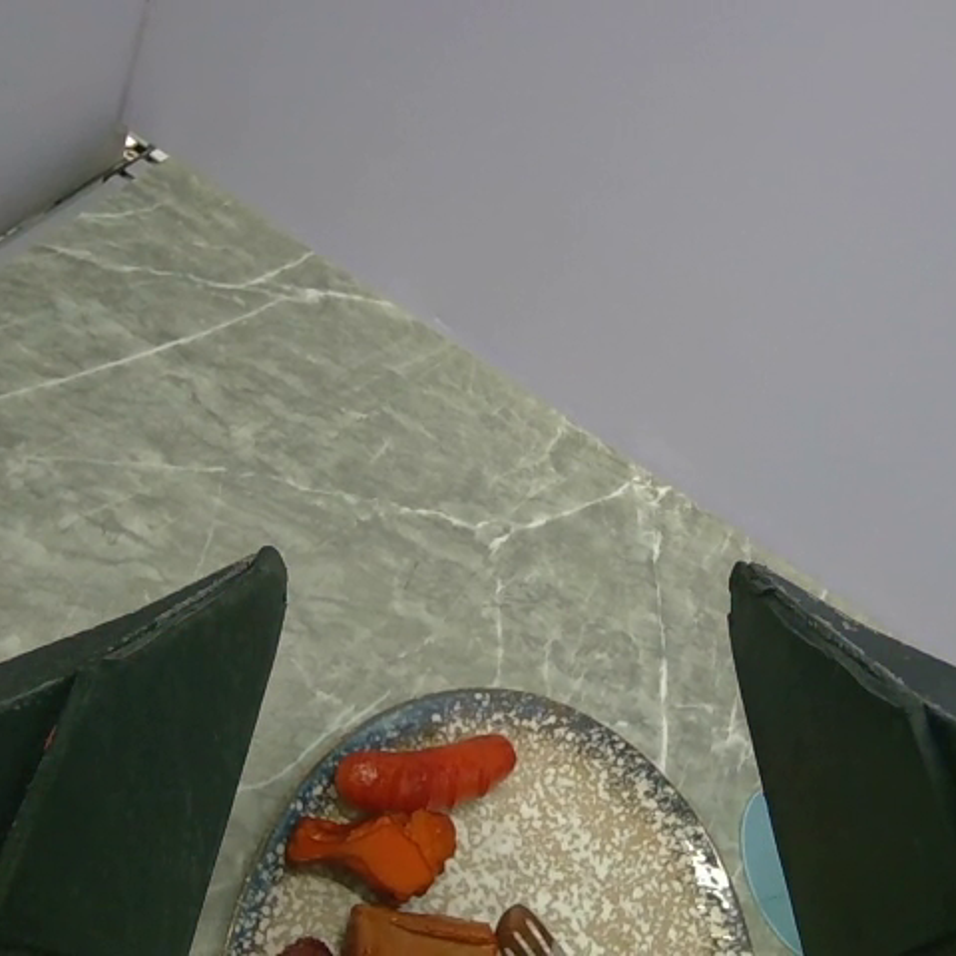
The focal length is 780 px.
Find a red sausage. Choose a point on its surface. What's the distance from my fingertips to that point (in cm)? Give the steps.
Where the fingertips would meet: pixel (504, 575), depth ≈ 14.9 cm
Red sausage: pixel (381, 781), depth ≈ 34.1 cm
Forward = object depth - fingertip depth = 34.1 - 14.9 = 19.2 cm
Right of the fingertips ≈ -6.1 cm
Down from the fingertips ≈ 11.3 cm
Distance = √(forward² + right² + down²) = √(19.2² + (-6.1)² + 11.3²) = 23.1 cm
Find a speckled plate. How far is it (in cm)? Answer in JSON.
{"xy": [588, 837], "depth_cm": 41.1}
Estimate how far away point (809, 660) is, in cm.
10.6
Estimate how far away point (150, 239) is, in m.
0.489
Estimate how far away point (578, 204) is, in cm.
52.0
